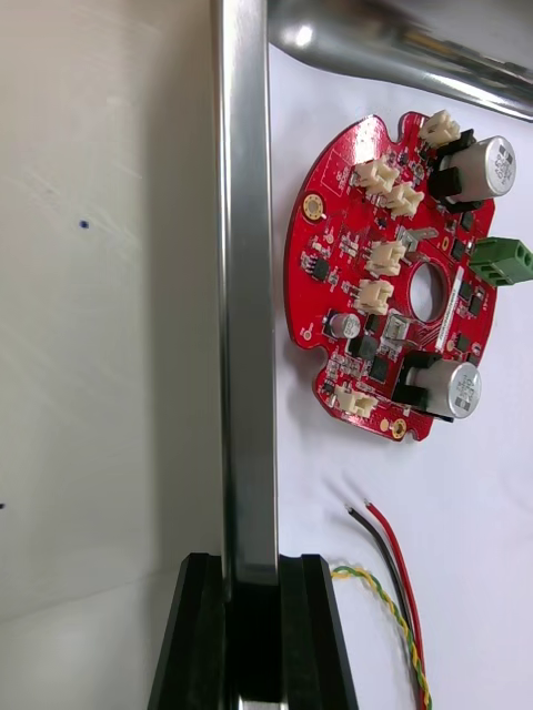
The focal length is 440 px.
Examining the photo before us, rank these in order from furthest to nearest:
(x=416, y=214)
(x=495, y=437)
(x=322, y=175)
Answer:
(x=495, y=437) > (x=416, y=214) > (x=322, y=175)

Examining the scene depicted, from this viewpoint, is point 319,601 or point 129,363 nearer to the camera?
point 319,601

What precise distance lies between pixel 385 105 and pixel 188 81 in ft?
0.283

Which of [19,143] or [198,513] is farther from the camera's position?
[198,513]

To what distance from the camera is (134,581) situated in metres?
0.122

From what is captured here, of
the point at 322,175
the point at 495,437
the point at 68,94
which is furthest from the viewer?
the point at 495,437

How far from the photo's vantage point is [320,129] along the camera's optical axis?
0.155 metres

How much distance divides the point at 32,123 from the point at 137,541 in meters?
0.112

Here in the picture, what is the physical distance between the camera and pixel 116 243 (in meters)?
0.117

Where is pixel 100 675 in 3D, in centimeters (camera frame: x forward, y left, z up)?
(11.8, 4.3, -8.8)

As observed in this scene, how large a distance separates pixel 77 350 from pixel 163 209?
0.045m

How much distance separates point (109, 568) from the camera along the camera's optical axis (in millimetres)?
119

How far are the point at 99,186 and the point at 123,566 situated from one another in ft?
0.338

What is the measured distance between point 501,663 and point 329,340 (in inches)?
7.82

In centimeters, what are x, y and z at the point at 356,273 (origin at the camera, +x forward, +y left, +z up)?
(14.7, -3.4, 2.7)

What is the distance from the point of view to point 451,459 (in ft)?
0.633

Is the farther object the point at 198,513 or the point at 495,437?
the point at 495,437

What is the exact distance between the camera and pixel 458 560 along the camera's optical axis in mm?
198

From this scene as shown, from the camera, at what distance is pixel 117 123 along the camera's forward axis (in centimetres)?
11.5

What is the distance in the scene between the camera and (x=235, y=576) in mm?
89

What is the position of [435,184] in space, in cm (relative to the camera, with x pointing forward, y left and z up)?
(16.1, -6.6, 6.3)

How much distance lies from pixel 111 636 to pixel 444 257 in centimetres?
16.8

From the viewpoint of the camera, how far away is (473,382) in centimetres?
15.1
